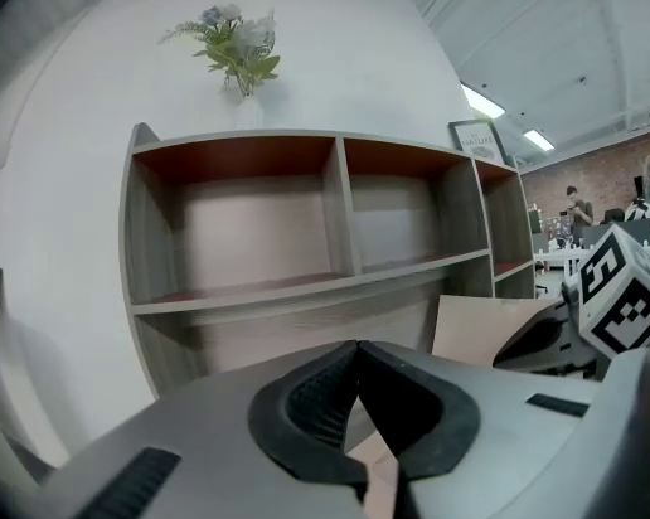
> Is point <404, 93> located more distant from the camera compared to point <190, 203>?
Yes.
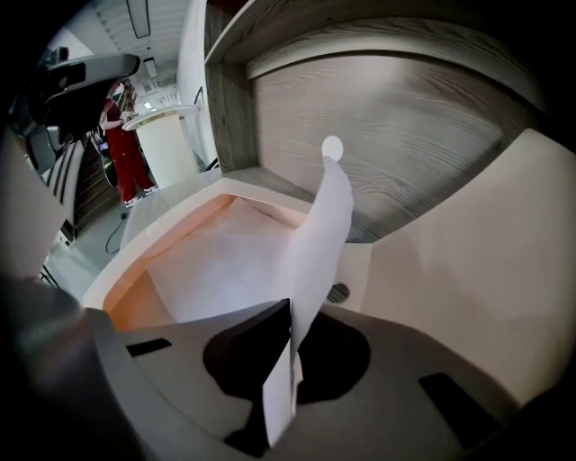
> Is point <330, 153> located more distant from the camera compared to point <414, 216>?
Yes.
